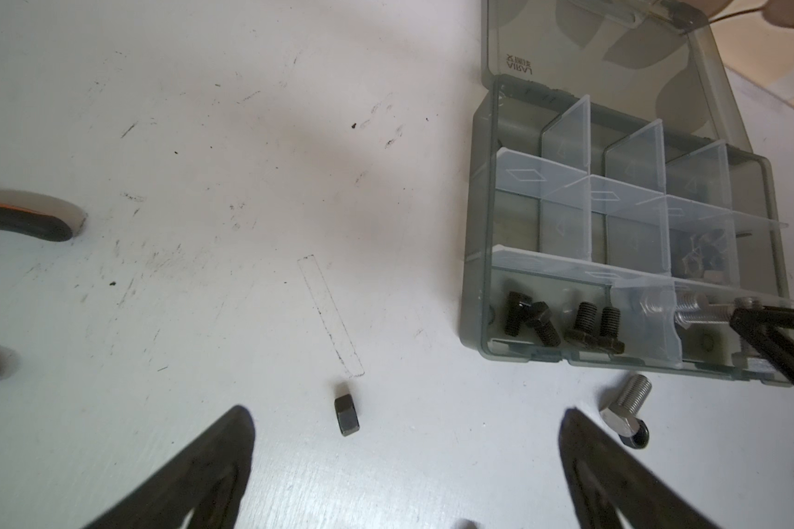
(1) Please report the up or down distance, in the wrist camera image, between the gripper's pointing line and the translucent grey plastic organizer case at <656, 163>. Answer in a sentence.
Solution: I'd say 1.3 inches up.
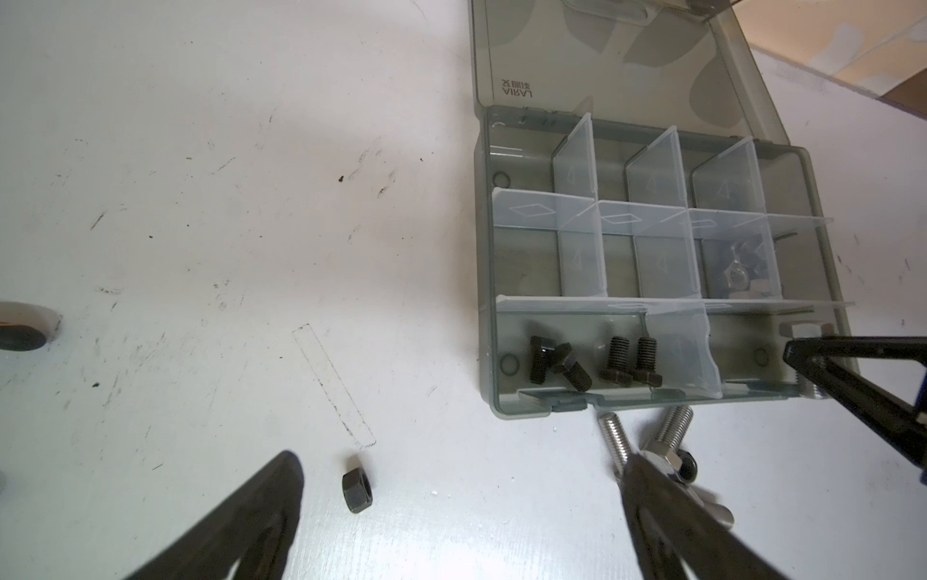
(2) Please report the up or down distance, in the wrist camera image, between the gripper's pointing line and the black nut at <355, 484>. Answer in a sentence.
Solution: I'd say 3.9 inches down.
